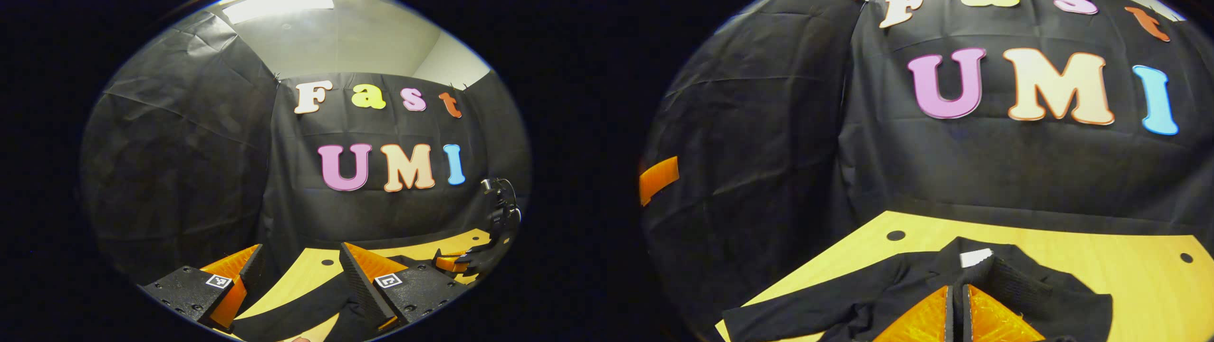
If I drew a straight line from the point at (1050, 182) to the black long-sleeved cloth garment at pixel (904, 291), how long would it be? Answer in cm.
~59.3cm
Is the point at (784, 248) less than 140cm from the camera? Answer yes or no.
Yes
How far is it from the point at (1113, 80) over to the point at (898, 273)? Answer in cm.
~88.5cm
Quick check: how far is the point at (784, 248) from the point at (1005, 224)? Answer in cm.
~82.0cm
13cm — is the black long-sleeved cloth garment at pixel (904, 291) closer than that to the camera? Answer yes or no.
No
Which is the more distant of the point at (1050, 182) and the point at (898, 273)?
The point at (1050, 182)
the point at (1043, 147) or the point at (1005, 224) nearer to camera
The point at (1043, 147)
What's the camera's distance to the point at (1113, 80)? Answer in cm.
~43.1cm
